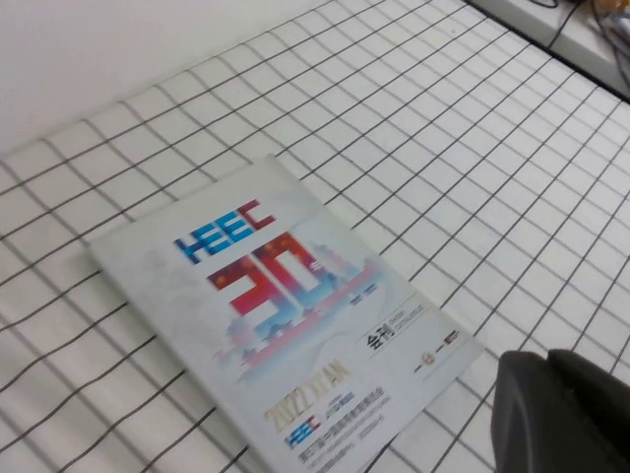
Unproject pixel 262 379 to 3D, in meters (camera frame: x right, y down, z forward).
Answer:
(-0.044, 0.121, 0.529)

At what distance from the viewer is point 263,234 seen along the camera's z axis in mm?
639

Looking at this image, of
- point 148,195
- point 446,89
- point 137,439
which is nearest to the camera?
point 137,439

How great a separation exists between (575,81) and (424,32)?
10.37 inches

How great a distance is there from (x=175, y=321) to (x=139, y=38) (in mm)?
308

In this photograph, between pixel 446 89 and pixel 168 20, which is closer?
pixel 168 20

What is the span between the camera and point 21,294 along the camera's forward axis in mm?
547

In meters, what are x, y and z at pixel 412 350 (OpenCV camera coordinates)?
(0.100, 0.105, 0.588)

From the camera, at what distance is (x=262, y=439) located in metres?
0.50

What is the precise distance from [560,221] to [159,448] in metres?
0.56

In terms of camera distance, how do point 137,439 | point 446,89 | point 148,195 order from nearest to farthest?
point 137,439 < point 148,195 < point 446,89

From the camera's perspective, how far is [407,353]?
0.58 metres

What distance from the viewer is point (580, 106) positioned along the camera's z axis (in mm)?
949

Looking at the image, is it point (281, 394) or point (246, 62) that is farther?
point (246, 62)

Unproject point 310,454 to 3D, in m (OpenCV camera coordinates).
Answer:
(-0.001, 0.175, 0.497)

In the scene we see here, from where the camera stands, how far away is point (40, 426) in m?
0.48

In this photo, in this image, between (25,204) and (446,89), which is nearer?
(25,204)

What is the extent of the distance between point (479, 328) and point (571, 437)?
0.57m

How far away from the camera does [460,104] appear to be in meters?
0.88

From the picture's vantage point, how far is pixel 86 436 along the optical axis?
0.48 metres

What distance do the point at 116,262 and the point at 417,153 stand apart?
1.362 feet

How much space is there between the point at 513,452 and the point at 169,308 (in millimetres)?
488

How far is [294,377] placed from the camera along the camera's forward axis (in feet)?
1.76
